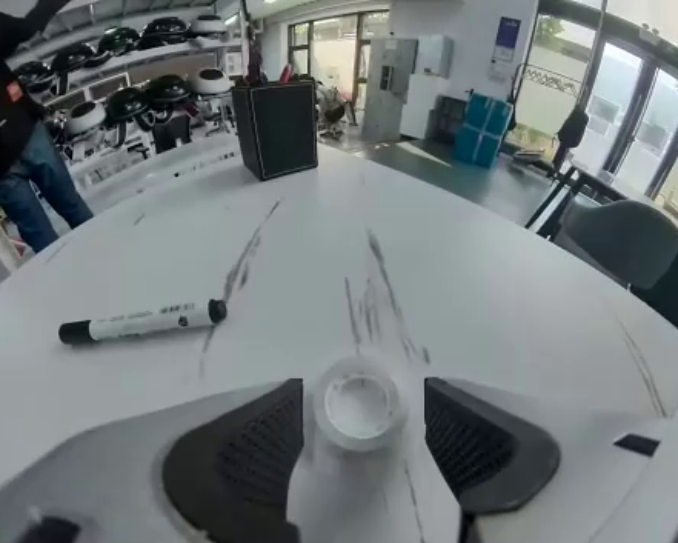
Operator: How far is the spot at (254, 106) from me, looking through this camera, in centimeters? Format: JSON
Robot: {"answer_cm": 23.0}
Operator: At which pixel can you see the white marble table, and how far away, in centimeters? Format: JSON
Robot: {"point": [491, 279], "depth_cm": 17.2}
